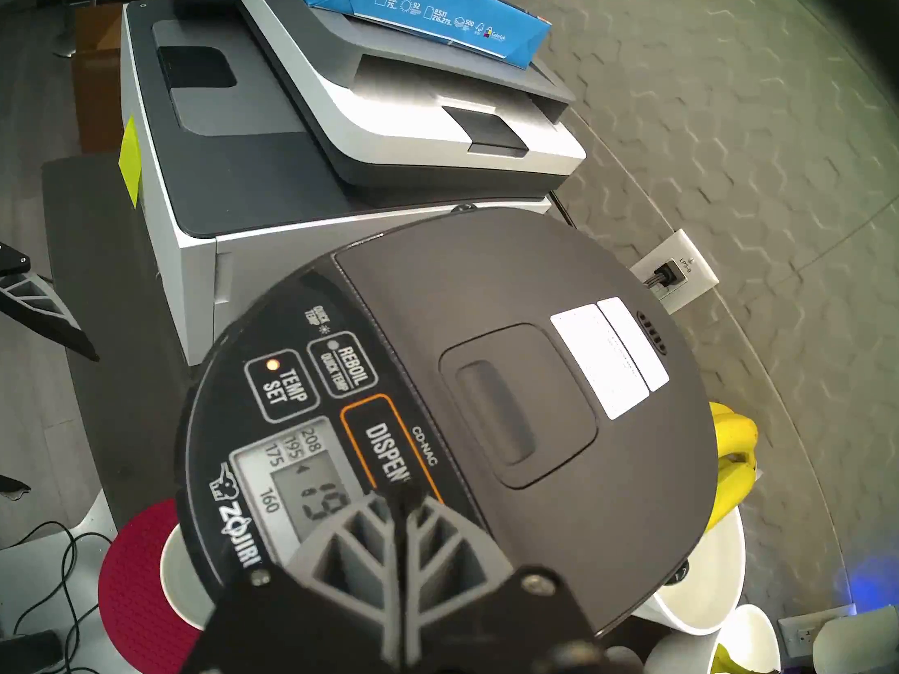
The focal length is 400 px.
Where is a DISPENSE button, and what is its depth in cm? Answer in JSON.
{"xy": [382, 442], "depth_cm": 12.8}
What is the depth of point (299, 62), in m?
0.253
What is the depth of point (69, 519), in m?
0.951
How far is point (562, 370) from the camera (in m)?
0.165
